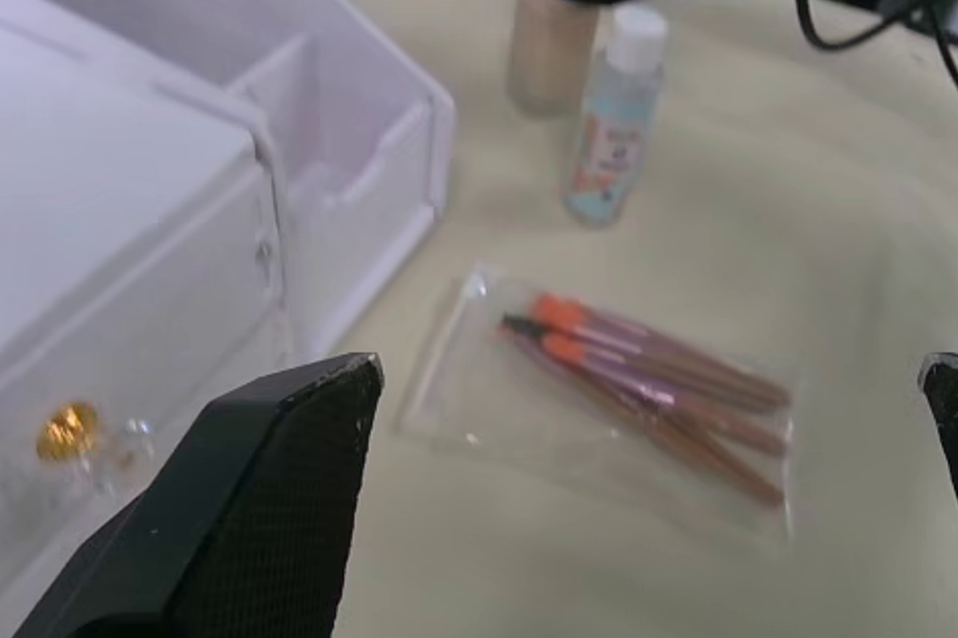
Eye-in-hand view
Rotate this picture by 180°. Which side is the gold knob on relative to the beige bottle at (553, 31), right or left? right
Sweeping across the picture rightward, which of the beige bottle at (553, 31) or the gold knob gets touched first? the gold knob
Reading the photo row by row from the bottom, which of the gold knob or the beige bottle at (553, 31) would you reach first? the gold knob
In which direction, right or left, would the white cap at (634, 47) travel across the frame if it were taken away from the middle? right
